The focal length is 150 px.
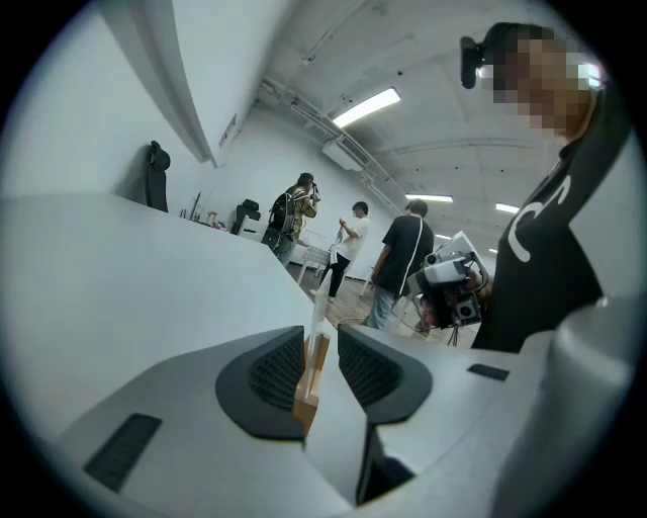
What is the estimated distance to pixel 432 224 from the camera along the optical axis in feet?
17.342

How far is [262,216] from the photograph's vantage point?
2.791 meters

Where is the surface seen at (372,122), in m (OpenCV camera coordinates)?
(0.877, -2.340, 2.102)

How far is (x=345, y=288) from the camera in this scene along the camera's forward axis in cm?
334.1

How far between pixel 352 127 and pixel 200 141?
8.580 feet

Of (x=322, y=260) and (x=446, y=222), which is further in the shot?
(x=446, y=222)

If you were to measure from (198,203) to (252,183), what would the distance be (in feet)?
3.309

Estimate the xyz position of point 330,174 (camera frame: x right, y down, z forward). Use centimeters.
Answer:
(17.3, -185.1, 320.9)

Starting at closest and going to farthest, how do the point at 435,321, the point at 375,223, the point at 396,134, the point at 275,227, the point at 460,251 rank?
the point at 435,321 → the point at 460,251 → the point at 275,227 → the point at 396,134 → the point at 375,223

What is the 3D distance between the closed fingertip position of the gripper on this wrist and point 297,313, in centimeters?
20.8

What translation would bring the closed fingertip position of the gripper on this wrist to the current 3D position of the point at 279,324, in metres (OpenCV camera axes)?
(-0.079, 0.060, 0.126)

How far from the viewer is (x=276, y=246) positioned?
1600mm

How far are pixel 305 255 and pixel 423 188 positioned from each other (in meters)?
3.883

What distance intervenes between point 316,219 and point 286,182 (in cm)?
102.5

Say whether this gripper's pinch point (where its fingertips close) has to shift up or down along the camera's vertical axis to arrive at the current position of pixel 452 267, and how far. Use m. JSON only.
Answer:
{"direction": "up", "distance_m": 0.039}

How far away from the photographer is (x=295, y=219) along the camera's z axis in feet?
5.397

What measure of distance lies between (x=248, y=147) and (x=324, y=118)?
1.460 meters

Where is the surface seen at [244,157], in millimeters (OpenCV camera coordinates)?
(-1397, -1771, 2277)

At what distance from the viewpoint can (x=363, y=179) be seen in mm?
3331

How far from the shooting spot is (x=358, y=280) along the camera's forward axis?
184.86 inches

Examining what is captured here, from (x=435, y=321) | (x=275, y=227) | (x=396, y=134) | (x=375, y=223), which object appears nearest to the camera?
(x=435, y=321)

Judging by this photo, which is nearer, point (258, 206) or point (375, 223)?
point (258, 206)

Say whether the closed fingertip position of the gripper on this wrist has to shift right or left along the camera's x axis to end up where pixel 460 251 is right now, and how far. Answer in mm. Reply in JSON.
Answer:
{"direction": "right", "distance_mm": 232}

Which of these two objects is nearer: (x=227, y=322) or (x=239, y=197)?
(x=227, y=322)

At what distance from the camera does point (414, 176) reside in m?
3.309

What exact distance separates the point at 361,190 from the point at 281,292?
158.62 inches

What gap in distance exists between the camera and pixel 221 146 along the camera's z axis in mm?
1669
